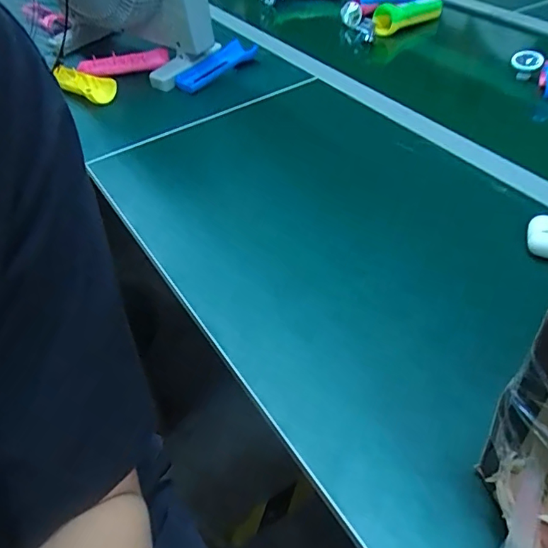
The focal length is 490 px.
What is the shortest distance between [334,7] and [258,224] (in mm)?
744

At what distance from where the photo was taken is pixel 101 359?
28.2cm

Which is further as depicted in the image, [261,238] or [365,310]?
[261,238]

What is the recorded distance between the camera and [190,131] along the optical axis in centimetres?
77.9

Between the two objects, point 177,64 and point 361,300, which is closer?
point 361,300

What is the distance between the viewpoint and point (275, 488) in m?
1.05

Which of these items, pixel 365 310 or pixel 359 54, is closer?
pixel 365 310

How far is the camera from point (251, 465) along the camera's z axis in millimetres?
1077

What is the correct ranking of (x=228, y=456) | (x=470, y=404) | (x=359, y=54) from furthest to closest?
(x=228, y=456) > (x=359, y=54) > (x=470, y=404)

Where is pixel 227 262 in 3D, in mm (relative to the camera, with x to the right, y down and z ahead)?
(-51, -12, 537)

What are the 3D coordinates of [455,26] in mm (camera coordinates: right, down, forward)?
(466, -638, 1264)

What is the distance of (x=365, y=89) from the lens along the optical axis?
0.81 meters

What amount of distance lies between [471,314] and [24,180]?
396 millimetres

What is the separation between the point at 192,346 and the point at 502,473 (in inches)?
34.03

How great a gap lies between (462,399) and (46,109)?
356mm

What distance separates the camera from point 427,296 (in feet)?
1.54

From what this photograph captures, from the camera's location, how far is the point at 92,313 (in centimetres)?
26.6

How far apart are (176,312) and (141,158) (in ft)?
1.48

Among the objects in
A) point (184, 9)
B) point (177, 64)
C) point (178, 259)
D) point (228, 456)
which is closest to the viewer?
point (178, 259)

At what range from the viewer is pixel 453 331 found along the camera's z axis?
0.44 meters

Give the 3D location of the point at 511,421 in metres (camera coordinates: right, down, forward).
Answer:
(0.140, 0.087, 0.290)

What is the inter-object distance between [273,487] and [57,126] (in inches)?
39.17

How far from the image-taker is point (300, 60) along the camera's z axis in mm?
890
